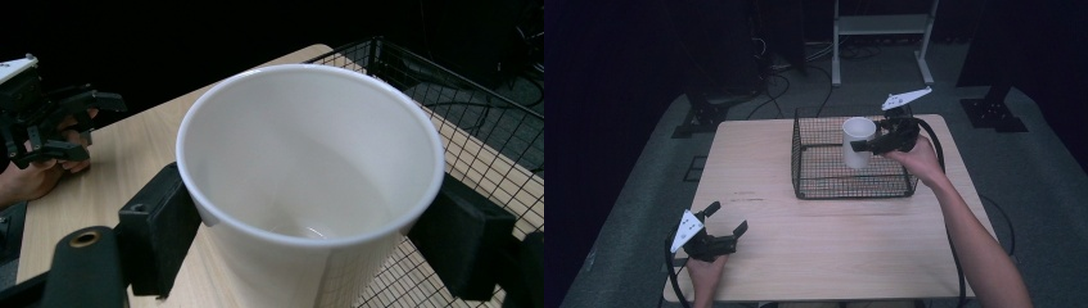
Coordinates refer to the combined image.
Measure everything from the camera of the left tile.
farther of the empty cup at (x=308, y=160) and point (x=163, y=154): Point (x=163, y=154).
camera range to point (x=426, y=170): 2.8 inches.
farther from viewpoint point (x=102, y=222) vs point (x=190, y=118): Point (x=102, y=222).
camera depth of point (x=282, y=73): 3.4 inches.
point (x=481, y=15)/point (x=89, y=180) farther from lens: Point (x=481, y=15).
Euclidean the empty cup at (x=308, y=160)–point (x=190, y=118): 2.0 inches.
